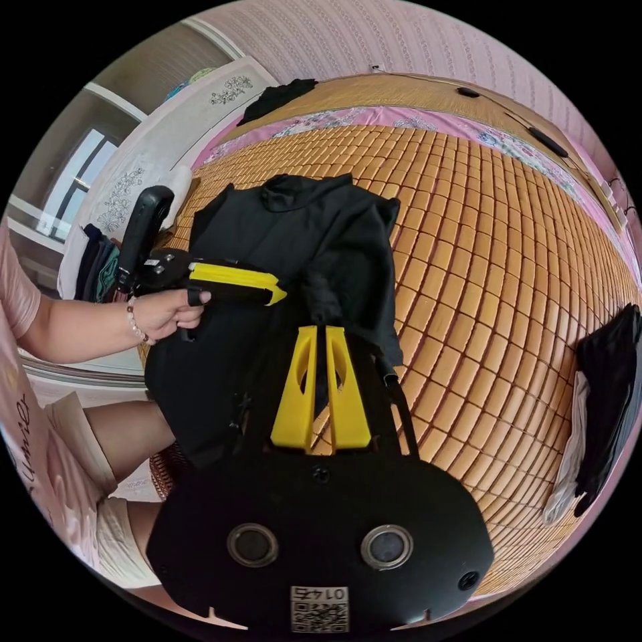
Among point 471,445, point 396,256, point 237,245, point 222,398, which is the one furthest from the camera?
point 237,245

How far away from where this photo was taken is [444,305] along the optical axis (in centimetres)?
19.1

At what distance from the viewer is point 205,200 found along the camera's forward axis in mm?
491

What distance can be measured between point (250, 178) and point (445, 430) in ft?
2.231

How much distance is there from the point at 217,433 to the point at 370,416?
0.317 m

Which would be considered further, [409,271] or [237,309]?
[237,309]

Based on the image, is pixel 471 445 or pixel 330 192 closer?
pixel 471 445

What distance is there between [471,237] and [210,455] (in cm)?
54.2

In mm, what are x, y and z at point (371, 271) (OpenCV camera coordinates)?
(63, -68, 217)

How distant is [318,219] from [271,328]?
0.616 feet

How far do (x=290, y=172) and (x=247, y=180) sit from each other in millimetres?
168

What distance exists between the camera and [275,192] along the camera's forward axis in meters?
0.315

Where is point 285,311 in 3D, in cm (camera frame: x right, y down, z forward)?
(-4.9, -2.1, 26.0)

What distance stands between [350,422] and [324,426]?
17.0 cm

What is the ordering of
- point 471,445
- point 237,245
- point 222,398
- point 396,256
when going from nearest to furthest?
point 471,445, point 396,256, point 222,398, point 237,245

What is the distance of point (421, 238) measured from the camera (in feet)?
0.704

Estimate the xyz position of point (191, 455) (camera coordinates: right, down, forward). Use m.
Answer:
(-0.266, 0.266, 0.279)

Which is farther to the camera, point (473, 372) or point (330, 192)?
point (330, 192)

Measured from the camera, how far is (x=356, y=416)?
6.6 cm

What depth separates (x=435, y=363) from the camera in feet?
0.604

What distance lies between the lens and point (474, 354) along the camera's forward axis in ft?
0.551

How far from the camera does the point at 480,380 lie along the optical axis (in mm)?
159

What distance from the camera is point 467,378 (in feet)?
0.544
